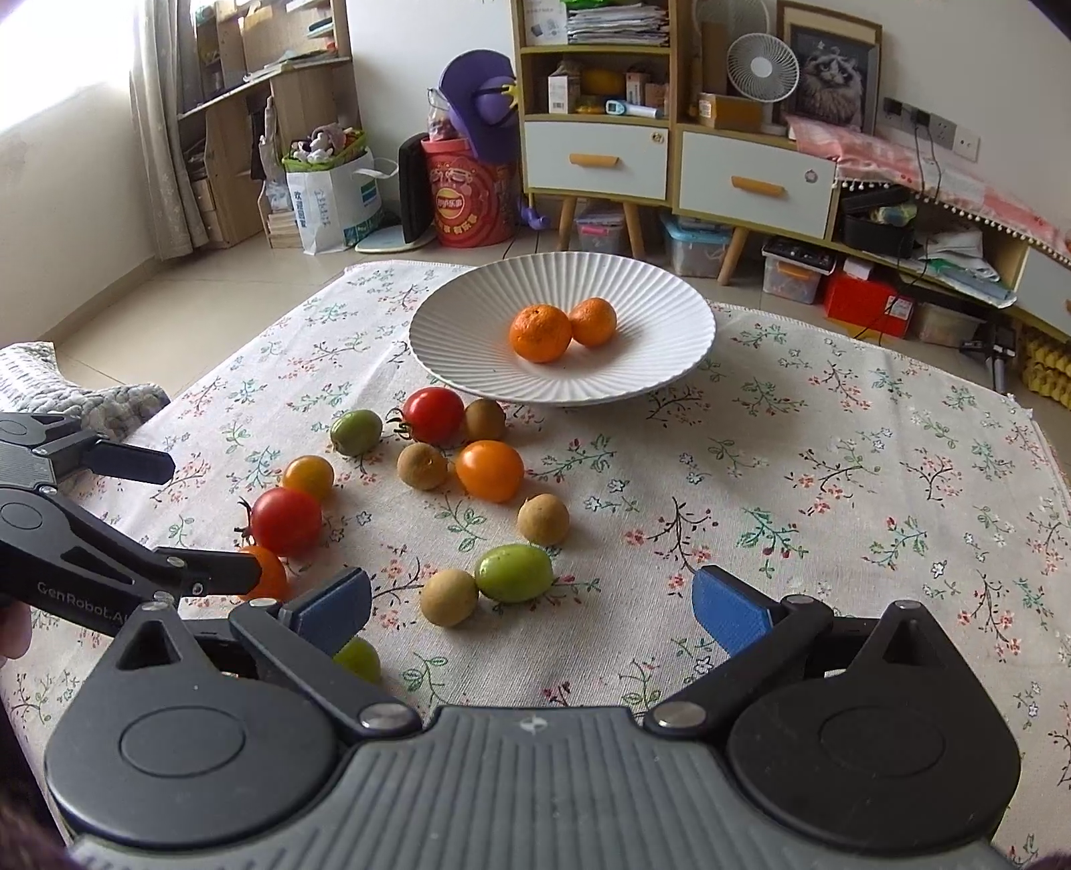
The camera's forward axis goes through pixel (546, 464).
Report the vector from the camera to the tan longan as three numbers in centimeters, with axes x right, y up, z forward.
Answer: -3.5, -6.2, 20.8
